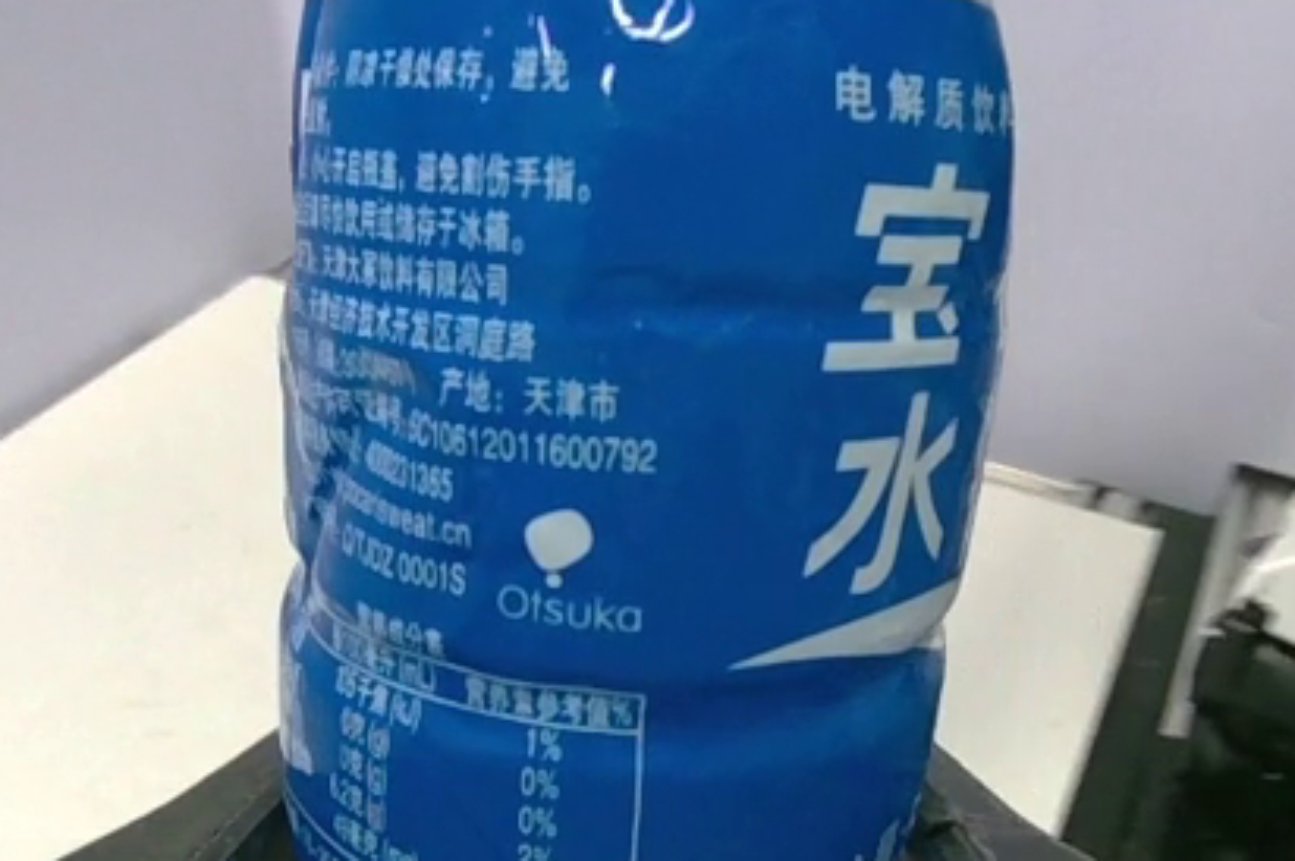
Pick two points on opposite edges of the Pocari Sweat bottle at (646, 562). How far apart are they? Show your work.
True size ≈ 4.6 cm
Opposite edges: (303, 562), (960, 562)
Size in pixels = 960 - 303 = 657 px
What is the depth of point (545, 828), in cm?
8.9
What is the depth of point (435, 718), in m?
0.089
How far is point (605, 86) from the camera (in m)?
0.075
